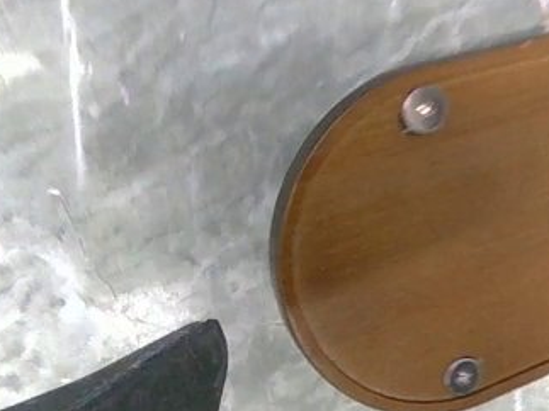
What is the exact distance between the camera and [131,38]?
0.19m

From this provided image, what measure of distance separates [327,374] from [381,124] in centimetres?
6.7

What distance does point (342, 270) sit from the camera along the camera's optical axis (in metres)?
0.19

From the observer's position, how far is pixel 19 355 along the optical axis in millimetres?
204

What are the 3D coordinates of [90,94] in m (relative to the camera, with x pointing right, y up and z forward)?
(-0.043, 0.027, 0.195)

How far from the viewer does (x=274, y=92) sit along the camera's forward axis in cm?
20.5

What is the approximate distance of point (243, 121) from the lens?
204 millimetres

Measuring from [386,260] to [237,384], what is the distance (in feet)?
0.20

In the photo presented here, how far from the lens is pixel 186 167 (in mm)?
203

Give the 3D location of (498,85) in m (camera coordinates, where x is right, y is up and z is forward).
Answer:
(0.059, 0.032, 0.190)

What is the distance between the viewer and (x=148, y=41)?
0.20 m

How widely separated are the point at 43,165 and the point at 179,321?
0.05m

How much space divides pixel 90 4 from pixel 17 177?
45mm

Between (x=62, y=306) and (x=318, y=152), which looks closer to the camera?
(x=318, y=152)

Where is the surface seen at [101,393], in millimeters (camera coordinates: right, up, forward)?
(-24, -27, 110)

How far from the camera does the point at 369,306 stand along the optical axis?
19.4cm

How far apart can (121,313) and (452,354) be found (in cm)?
9.1

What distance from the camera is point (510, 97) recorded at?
0.628 ft

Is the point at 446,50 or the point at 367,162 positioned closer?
the point at 367,162

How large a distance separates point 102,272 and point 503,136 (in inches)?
4.39
